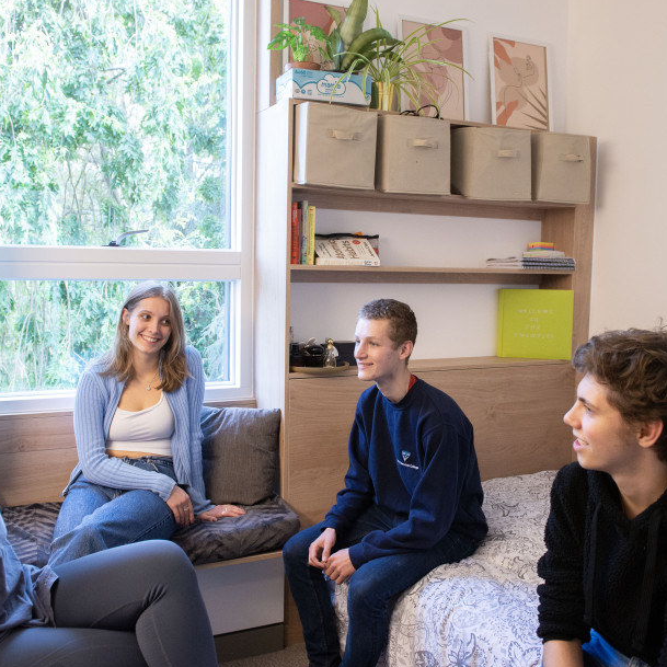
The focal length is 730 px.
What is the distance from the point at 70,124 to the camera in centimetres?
255

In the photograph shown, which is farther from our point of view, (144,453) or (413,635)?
(144,453)

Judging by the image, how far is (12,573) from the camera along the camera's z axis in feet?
5.10

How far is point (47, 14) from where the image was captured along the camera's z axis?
248 centimetres

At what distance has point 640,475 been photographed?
1.38 metres

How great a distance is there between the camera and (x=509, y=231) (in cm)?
332

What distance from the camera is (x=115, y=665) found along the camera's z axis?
1522mm

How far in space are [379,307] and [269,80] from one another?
1075 millimetres

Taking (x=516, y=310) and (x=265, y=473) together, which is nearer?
(x=265, y=473)

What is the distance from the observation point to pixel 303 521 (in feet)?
8.76

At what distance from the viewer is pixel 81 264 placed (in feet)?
8.38

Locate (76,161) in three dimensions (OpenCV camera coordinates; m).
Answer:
(-0.91, -0.61, 2.57)

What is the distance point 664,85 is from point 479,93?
736 millimetres

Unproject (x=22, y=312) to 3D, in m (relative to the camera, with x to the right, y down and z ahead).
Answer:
(-1.08, -0.07, 2.52)

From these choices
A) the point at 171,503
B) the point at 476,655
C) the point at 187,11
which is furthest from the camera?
the point at 187,11

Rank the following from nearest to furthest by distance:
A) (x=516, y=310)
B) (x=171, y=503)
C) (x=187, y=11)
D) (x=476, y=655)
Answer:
(x=476, y=655), (x=171, y=503), (x=187, y=11), (x=516, y=310)

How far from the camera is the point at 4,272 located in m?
2.46

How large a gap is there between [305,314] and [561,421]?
1233mm

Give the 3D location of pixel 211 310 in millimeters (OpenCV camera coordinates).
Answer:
(-474, -90, 2848)

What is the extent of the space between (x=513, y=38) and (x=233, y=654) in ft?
9.09

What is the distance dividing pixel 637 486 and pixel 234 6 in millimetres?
2293

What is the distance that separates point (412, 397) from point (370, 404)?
7.5 inches
